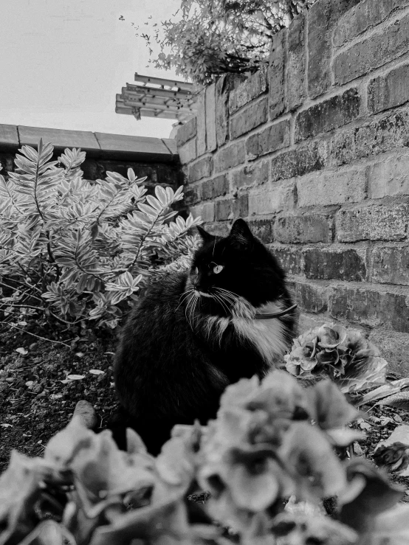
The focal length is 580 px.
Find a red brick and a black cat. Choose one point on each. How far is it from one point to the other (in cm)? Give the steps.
Red brick: pixel (296, 63), depth ~ 124.0 cm
Black cat: pixel (201, 335), depth ~ 96.6 cm
Offset across the image ~ 58.9 cm
Depth offset = 124.0 - 96.6 = 27.4 cm
Straight-line distance = sqrt(offset across the image**2 + depth offset**2) = sqrt(58.9**2 + 27.4**2) = 65.0 cm
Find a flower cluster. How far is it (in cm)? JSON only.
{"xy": [274, 448], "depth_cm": 42.8}
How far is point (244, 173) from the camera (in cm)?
149.1
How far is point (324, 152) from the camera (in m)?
1.168
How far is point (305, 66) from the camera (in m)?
1.213
